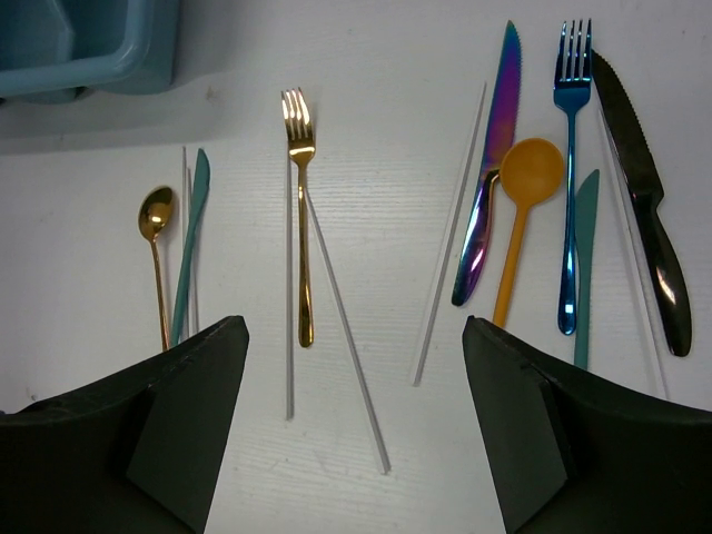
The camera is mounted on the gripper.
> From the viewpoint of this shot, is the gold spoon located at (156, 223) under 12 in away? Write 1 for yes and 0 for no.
0
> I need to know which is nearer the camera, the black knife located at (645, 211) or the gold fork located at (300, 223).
the black knife
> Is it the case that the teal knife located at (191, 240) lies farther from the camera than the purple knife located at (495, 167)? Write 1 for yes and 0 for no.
1
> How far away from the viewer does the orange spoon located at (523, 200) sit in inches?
12.0 in
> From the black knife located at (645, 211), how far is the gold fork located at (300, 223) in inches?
9.7 in
